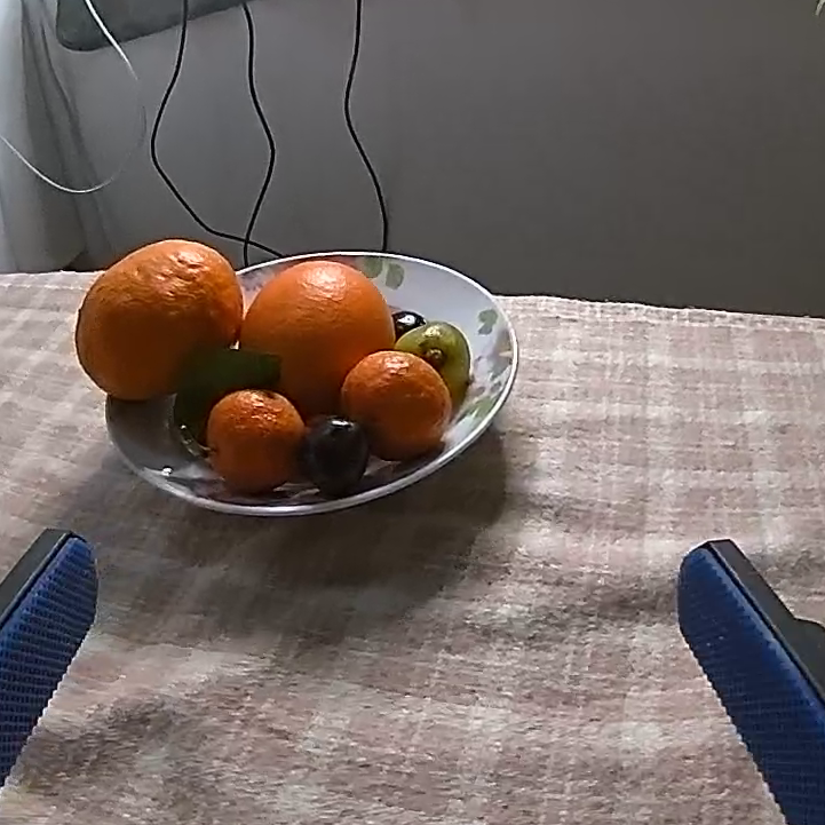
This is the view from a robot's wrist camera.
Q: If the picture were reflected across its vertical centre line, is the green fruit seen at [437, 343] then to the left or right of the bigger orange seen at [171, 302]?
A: left
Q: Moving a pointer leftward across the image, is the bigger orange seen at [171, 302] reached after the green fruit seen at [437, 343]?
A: yes
